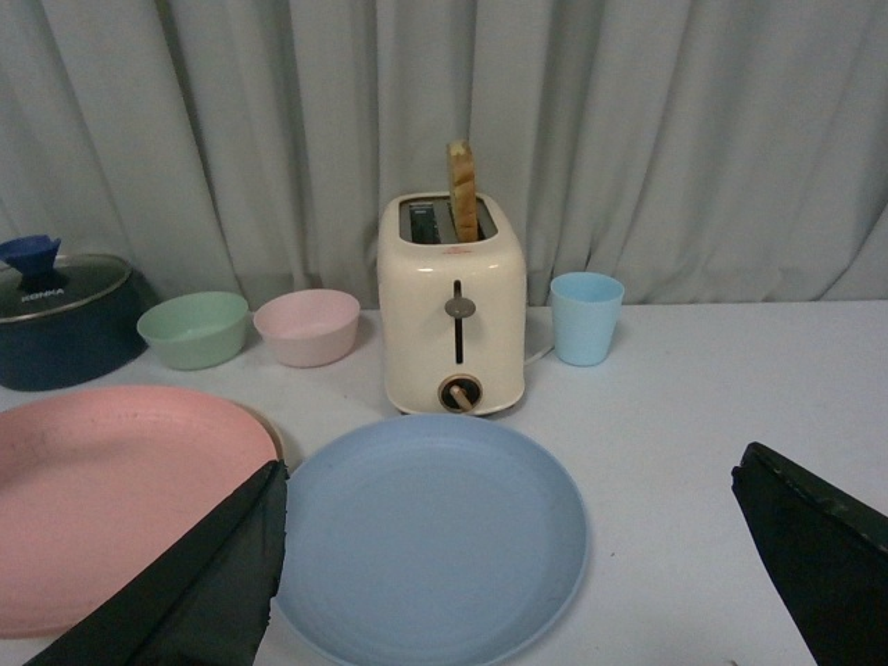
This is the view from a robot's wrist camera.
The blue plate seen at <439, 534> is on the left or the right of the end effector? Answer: Left
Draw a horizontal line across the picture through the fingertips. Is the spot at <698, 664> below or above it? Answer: Below
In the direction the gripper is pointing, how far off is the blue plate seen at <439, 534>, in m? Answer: 0.202 m
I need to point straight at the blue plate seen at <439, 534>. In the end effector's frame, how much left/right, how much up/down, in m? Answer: Left 0.013 m; down 0.256 m
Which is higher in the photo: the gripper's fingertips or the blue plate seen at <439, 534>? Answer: The gripper's fingertips
